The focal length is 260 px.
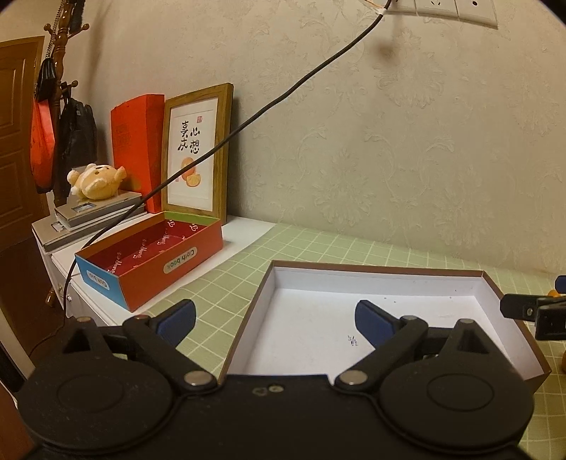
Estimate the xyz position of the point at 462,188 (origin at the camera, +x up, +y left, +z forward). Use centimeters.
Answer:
(9.9, -35.5, 41.0)

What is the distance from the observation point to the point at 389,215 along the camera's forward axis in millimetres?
509

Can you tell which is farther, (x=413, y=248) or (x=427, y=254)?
(x=413, y=248)

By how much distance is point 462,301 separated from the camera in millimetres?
316

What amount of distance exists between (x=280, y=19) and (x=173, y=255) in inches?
21.85

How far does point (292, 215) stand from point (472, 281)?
42.2cm

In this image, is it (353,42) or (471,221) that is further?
(471,221)

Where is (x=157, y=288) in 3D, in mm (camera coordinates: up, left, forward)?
(-73, 182, 365)

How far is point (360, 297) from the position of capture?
13.87 inches

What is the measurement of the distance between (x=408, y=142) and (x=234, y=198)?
17.90 inches

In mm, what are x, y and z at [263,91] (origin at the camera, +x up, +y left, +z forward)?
(342, 33, 541)

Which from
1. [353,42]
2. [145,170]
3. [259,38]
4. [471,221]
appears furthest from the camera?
[145,170]

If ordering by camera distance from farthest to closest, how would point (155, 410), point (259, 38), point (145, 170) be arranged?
point (145, 170), point (259, 38), point (155, 410)

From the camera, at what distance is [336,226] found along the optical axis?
0.579 metres

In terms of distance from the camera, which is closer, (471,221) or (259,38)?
(471,221)

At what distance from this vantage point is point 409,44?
0.352m

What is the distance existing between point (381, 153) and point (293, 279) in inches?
12.08

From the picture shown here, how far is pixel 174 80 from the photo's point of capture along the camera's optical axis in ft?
2.135

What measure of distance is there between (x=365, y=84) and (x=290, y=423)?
0.543 meters

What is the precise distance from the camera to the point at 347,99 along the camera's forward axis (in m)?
0.461

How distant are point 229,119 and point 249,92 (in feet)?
0.278

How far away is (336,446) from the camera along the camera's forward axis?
39 mm

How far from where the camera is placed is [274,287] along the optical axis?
1.219 feet
